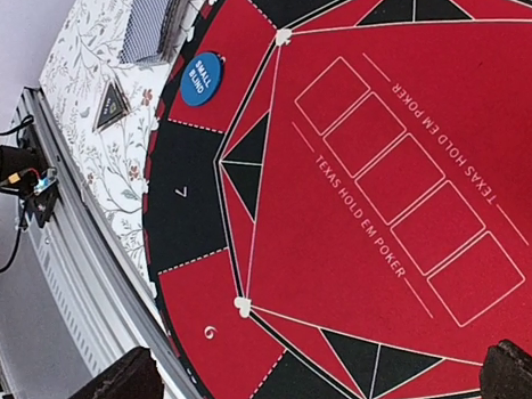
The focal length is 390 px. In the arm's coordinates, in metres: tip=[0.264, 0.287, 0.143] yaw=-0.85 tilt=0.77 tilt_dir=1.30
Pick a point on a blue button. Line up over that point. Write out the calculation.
Blue button: at (204, 71)
Spot straight below the gripper: (431, 298)
Error right in the image ≈ -0.174 m
Error up in the image ≈ 0.179 m
Image right, in the arm's axes = (cos(yaw), sin(yaw)) = (cos(-0.85), sin(-0.85)) = (0.660, -0.751)
Image up, in the arm's axes = (-sin(yaw), cos(yaw)) = (0.751, 0.660)
Move = error right × image right + error up × image up = -0.174 × (0.660, -0.751) + 0.179 × (0.751, 0.660) = (0.020, 0.249) m
Target = tip + move = (0.264, 0.287) + (0.020, 0.249) = (0.284, 0.536) m
Distance to move = √(0.020² + 0.249²) = 0.250 m
Lined up already (within 0.02 m)? 0.250 ≥ 0.02, so no
